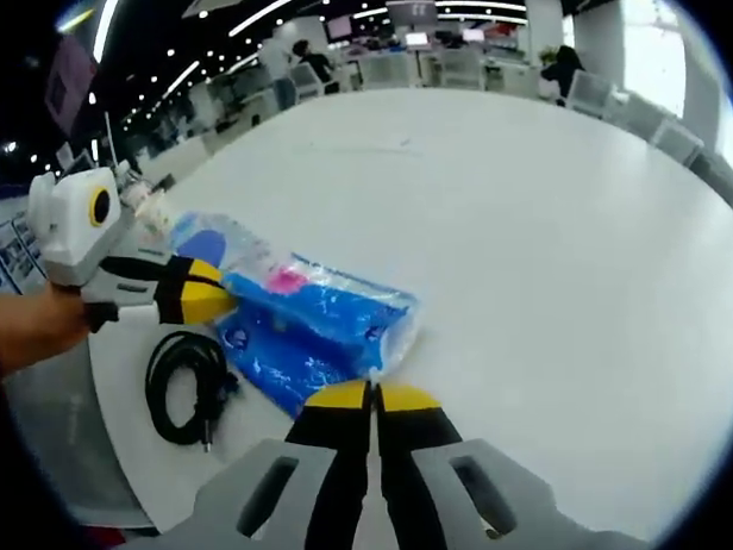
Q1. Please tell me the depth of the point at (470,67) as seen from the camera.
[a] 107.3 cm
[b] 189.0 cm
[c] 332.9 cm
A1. [b] 189.0 cm

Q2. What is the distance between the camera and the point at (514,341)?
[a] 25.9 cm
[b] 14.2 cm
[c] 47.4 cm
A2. [b] 14.2 cm

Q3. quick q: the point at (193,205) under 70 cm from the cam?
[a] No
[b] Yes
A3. [b] Yes

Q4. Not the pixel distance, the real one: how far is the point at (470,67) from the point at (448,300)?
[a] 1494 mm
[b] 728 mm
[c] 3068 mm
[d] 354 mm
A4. [c] 3068 mm

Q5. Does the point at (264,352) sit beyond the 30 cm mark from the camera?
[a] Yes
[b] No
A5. [b] No

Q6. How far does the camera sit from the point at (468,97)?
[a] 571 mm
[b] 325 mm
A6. [a] 571 mm

